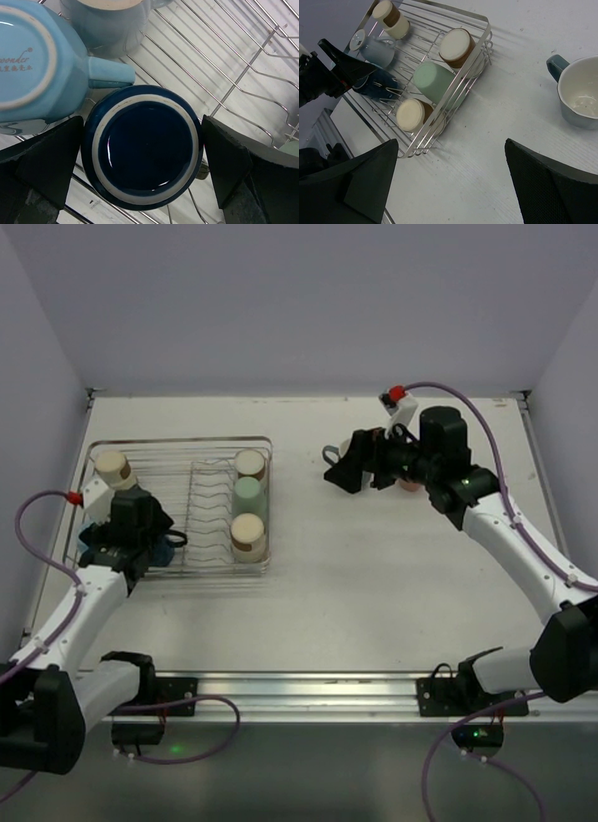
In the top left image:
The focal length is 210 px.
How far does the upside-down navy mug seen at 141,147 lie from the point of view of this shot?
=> The upside-down navy mug seen at 141,147 appears at a camera distance of 12.8 cm.
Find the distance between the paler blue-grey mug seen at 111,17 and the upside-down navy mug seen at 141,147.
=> Taking depth into account, the paler blue-grey mug seen at 111,17 and the upside-down navy mug seen at 141,147 are 8.4 cm apart.
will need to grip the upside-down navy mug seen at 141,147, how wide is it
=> The real-world width of the upside-down navy mug seen at 141,147 is close to 7.7 cm.
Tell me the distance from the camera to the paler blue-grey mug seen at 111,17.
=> The range from the camera to the paler blue-grey mug seen at 111,17 is 13.2 cm.
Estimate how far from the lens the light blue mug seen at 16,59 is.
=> The distance between the lens and the light blue mug seen at 16,59 is 9.3 cm.
